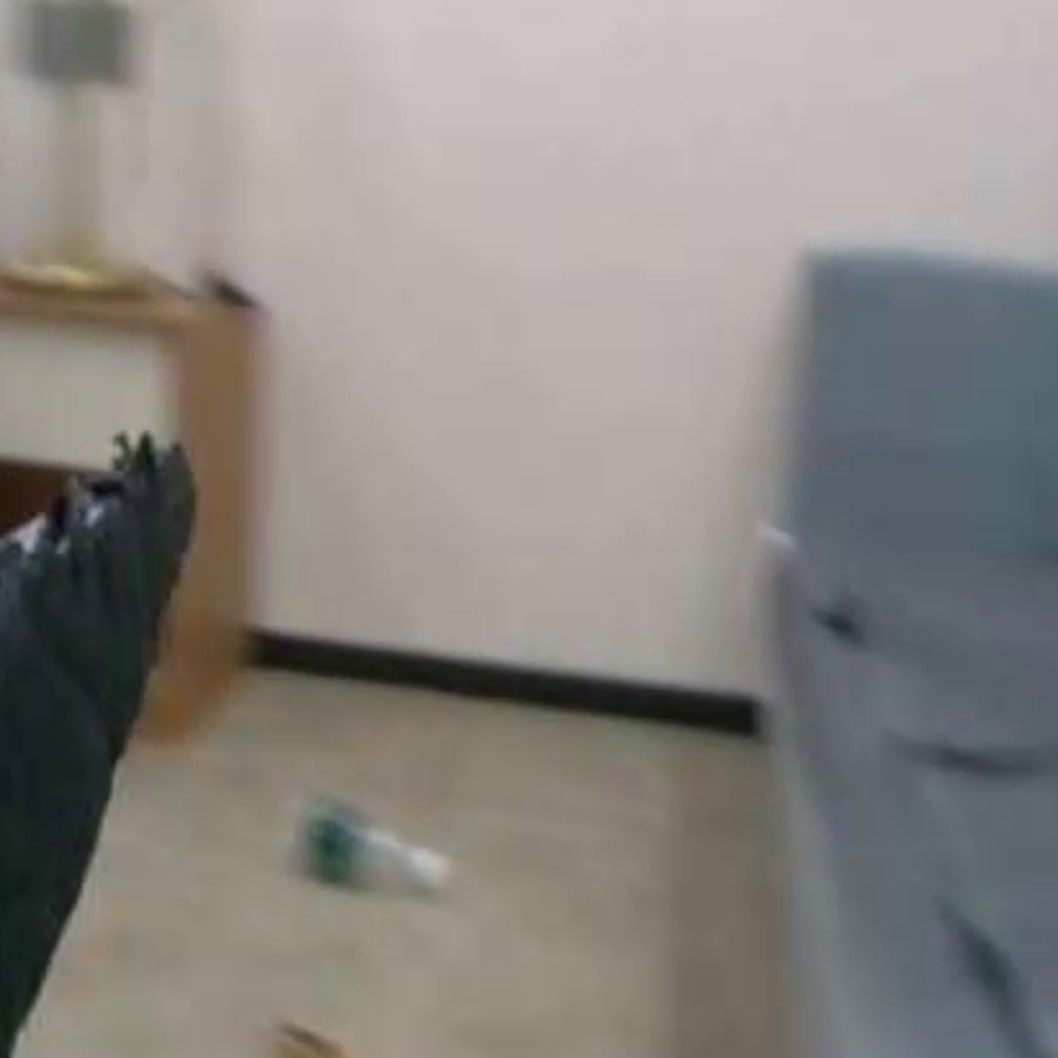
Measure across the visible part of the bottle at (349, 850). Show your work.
Physical size ≈ 17.0 cm
Edge pixels: (299, 830), (442, 887)
Size in pixels = √((442 − 299)² + (887 − 830)²) = 154 px
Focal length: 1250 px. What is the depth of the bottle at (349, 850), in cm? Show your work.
Depth = focal length × physical size ÷ size in pixels = 1250 × 17.0 ÷ 154 = 138.0 cm
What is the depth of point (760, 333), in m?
1.93
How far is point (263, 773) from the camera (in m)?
1.66
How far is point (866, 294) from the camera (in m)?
1.77
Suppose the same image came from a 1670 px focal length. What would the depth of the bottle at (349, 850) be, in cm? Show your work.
Depth = focal length × physical size ÷ size in pixels = 1670 × 17.0 ÷ 154 = 184.4 cm
